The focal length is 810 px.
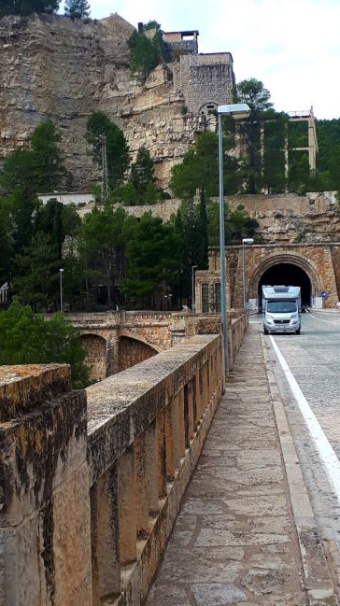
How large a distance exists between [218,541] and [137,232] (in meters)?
69.7

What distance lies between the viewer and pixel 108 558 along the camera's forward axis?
3586 mm

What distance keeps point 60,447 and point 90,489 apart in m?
0.63

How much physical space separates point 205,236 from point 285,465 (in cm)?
7141

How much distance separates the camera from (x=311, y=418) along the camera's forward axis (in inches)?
448

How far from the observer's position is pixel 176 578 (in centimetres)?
476

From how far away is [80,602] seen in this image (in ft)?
8.68

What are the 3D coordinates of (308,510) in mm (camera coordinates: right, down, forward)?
(1064, 1591, 6197)

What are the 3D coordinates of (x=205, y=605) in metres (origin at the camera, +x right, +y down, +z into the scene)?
(0.19, 1.63, 4.36)

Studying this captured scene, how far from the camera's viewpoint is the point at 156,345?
61.1m

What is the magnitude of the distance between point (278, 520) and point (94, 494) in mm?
3148

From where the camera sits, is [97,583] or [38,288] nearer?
[97,583]

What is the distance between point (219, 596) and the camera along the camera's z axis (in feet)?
14.7

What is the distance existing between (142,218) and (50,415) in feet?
241

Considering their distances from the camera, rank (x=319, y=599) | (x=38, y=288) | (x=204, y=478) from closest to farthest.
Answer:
(x=319, y=599) → (x=204, y=478) → (x=38, y=288)

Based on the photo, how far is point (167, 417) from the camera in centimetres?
602

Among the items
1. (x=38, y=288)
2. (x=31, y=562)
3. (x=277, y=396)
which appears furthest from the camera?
(x=38, y=288)

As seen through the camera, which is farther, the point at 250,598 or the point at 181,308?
the point at 181,308

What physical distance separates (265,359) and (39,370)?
67.6 ft

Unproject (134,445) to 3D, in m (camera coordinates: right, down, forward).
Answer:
(-0.19, 0.77, 4.34)

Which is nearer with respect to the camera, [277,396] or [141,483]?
[141,483]

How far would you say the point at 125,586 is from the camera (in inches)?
147

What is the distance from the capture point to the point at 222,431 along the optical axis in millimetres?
10004
